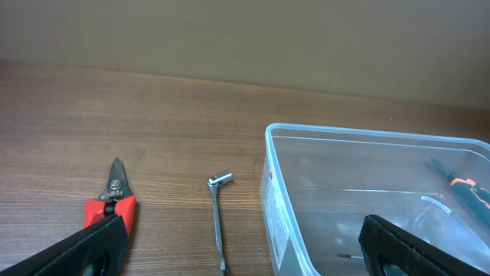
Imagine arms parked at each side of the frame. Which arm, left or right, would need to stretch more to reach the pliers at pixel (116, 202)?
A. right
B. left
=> A.
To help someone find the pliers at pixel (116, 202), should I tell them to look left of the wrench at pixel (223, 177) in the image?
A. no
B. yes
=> B.
